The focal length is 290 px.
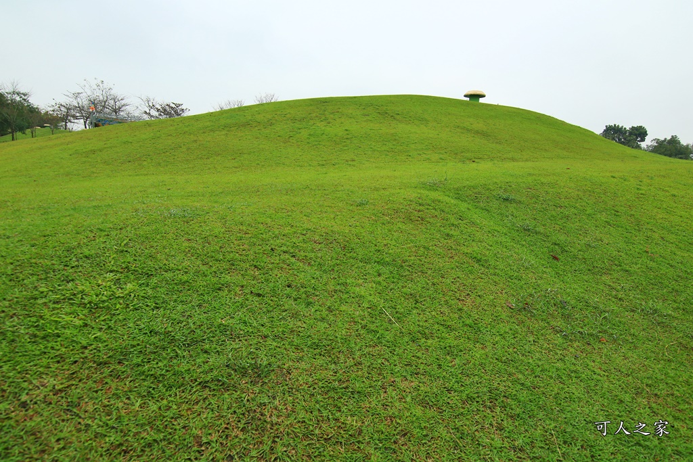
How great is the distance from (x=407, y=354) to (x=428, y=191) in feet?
13.6

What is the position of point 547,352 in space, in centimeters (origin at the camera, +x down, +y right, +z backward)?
(107, 177, -258)

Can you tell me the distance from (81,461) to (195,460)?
0.53 metres

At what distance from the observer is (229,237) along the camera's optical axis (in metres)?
3.43

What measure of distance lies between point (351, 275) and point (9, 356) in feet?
8.33

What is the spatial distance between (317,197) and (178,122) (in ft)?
49.9

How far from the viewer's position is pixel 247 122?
15.6 m

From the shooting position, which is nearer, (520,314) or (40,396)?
(40,396)

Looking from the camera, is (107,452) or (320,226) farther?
(320,226)

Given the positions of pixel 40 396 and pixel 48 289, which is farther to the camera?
pixel 48 289

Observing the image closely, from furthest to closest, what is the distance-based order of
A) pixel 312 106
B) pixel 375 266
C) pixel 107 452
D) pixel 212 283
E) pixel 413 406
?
pixel 312 106 > pixel 375 266 > pixel 212 283 > pixel 413 406 > pixel 107 452

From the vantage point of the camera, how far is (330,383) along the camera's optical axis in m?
2.06

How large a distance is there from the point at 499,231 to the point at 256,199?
4086 mm

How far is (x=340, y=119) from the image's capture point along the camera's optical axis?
52.2ft

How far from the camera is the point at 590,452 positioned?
189 cm

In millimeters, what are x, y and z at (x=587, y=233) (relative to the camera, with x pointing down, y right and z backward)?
(45, 3969, -4828)

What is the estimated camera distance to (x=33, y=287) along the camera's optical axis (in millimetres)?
2301

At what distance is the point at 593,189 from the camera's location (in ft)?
21.7

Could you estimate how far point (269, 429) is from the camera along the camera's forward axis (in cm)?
175

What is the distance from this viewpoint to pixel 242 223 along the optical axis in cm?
384

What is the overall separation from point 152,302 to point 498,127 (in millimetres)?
18423

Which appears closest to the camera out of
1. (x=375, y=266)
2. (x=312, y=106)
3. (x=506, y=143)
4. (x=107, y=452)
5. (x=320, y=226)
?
(x=107, y=452)

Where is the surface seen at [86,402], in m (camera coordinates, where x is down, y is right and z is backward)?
(0.98, -1.49, -1.68)
